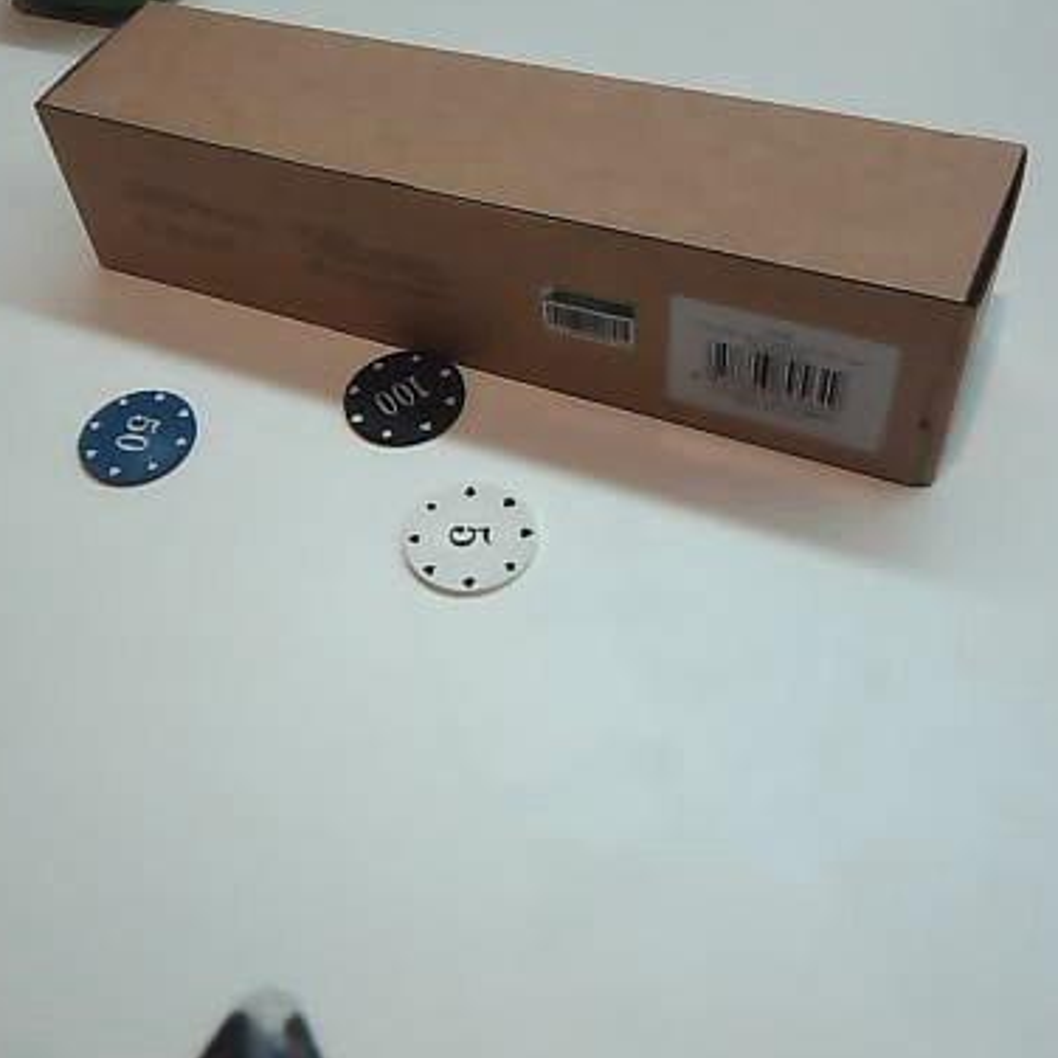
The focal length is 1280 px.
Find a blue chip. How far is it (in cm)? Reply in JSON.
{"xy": [139, 437], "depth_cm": 41.1}
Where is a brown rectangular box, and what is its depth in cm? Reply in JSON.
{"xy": [538, 243], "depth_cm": 35.4}
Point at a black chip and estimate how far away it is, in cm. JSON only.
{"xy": [406, 398], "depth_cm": 40.3}
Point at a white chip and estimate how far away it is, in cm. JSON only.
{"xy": [471, 538], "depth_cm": 36.5}
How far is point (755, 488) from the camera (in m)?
0.36
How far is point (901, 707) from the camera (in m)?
0.32
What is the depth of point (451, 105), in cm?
38.4
